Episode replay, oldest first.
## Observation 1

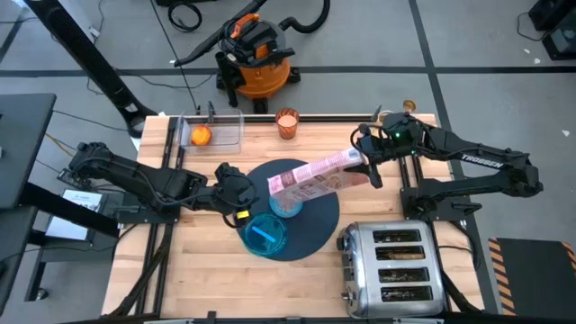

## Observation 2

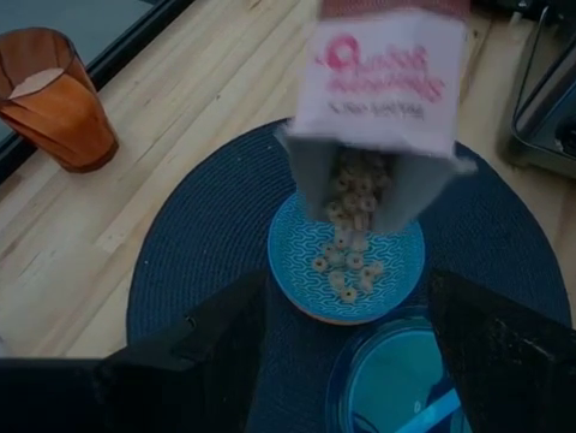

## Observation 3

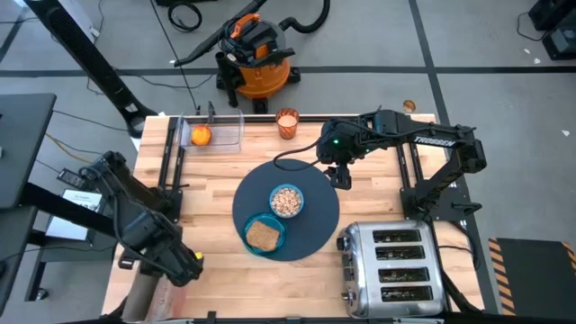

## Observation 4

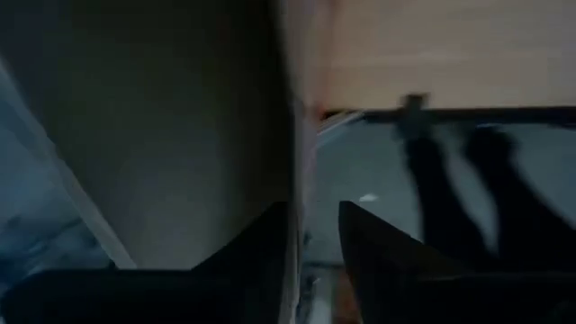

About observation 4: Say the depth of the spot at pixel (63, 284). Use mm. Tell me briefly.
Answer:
It's about 34 mm away.
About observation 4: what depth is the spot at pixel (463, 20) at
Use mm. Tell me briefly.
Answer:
It's 265 mm away.
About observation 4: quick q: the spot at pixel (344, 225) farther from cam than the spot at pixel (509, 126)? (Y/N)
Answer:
N.
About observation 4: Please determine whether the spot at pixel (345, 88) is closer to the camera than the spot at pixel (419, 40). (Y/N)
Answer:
N.
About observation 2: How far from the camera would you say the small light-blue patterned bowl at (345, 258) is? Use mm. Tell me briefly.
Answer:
The depth is 290 mm.
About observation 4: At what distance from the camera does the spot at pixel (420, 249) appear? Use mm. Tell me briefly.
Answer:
Approximately 68 mm.
